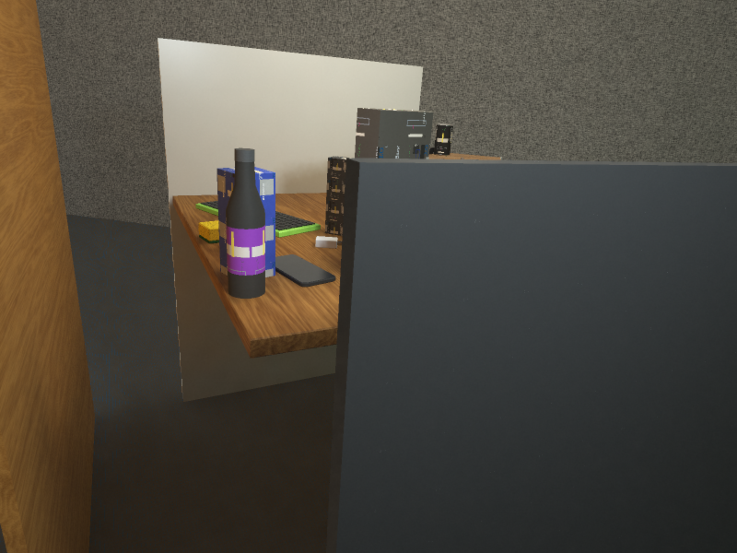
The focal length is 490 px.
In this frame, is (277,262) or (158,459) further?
(158,459)

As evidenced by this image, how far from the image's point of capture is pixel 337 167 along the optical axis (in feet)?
3.738

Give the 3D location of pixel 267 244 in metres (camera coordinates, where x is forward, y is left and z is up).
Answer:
(0.869, 0.178, 0.056)

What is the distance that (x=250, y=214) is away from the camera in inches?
29.49

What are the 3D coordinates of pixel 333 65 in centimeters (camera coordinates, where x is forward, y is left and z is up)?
(156.9, 11.3, 67.0)

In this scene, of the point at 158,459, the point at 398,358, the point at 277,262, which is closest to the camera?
the point at 398,358

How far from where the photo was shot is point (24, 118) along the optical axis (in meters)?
0.897

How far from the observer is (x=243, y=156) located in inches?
28.79

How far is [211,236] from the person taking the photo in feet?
3.451

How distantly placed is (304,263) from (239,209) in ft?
0.762

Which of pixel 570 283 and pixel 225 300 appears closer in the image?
pixel 570 283

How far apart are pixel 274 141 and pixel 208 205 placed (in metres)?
0.367

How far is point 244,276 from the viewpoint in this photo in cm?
78.0

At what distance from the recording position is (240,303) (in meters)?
0.773

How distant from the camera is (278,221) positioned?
3.969 ft

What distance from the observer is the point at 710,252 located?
1.596 feet

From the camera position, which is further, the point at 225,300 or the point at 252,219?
the point at 225,300

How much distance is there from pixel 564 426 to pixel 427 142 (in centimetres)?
72.6

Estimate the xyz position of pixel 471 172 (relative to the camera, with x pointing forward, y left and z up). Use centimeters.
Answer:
(32.7, -6.8, 6.9)

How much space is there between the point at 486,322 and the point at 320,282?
0.523m

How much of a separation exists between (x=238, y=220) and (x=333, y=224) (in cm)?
45.4

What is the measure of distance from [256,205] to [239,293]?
0.471 ft

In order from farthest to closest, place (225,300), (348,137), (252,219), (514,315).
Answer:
1. (348,137)
2. (225,300)
3. (252,219)
4. (514,315)
